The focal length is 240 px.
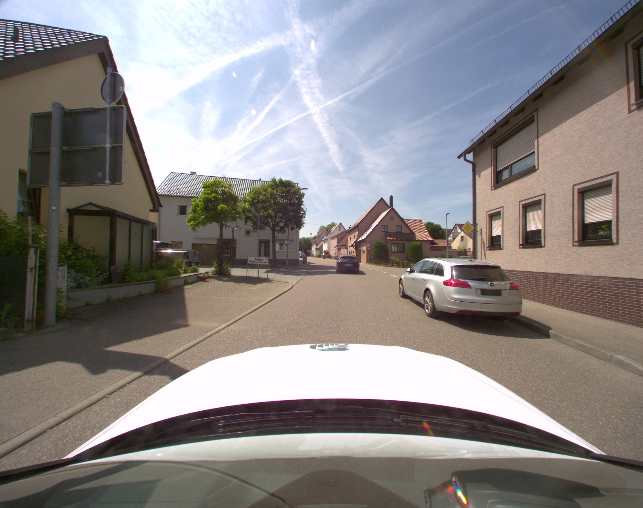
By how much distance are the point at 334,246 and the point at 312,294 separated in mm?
55632

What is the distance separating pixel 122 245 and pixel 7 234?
293 centimetres

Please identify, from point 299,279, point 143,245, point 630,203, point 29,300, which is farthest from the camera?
point 299,279

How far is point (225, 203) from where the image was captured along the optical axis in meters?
15.8

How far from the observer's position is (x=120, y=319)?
17.1ft

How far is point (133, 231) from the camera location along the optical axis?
8.58m

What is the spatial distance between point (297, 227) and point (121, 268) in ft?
50.4

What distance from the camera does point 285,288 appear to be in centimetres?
1074

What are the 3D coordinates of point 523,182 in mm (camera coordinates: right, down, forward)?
(6575, -2314, 8008)

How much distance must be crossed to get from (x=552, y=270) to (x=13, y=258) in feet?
40.8

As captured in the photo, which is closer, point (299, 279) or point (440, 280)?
point (440, 280)

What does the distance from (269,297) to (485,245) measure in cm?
892

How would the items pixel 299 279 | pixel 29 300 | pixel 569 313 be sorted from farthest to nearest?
pixel 299 279 → pixel 569 313 → pixel 29 300

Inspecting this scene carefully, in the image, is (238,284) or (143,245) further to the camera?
(238,284)

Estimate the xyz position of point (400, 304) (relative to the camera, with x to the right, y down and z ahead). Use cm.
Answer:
(228, 157, 738)

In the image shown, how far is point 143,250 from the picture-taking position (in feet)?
30.2

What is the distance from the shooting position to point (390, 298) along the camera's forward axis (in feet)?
27.4

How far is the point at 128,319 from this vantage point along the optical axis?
17.1ft

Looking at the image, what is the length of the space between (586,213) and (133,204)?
51.4ft

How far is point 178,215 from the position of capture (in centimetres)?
2297

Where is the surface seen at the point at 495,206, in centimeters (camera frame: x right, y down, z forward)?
(661, -177, 939)

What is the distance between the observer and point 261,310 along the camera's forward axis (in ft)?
22.0

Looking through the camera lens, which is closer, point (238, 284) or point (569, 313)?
point (569, 313)
